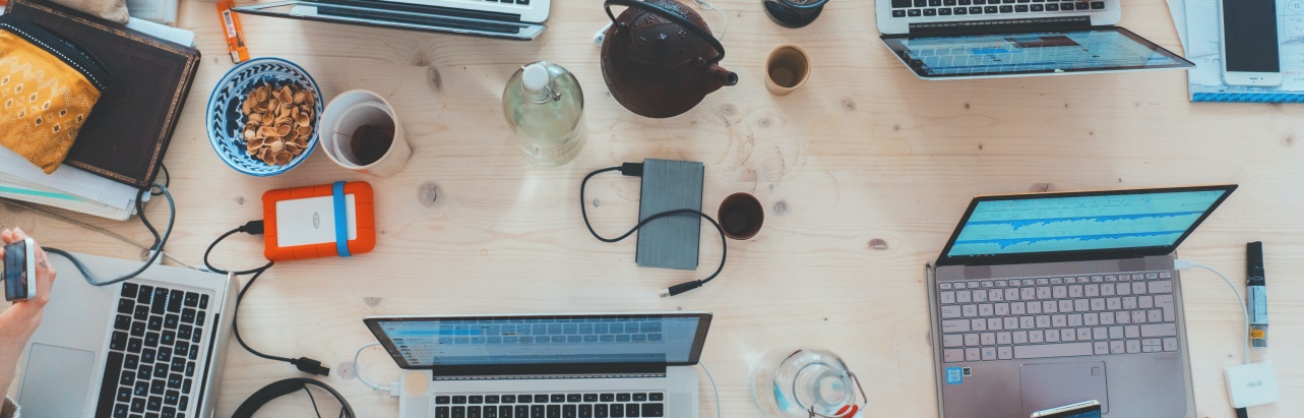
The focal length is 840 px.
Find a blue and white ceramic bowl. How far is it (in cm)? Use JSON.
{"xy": [235, 119], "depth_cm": 96.4}
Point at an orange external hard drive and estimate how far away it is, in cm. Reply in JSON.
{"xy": [318, 221], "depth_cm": 98.0}
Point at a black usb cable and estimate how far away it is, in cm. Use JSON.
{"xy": [240, 297], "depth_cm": 99.6}
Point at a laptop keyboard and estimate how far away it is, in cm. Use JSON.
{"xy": [1058, 316], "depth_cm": 99.6}
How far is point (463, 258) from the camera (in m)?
1.004
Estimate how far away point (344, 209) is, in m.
0.979
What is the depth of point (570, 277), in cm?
100.4
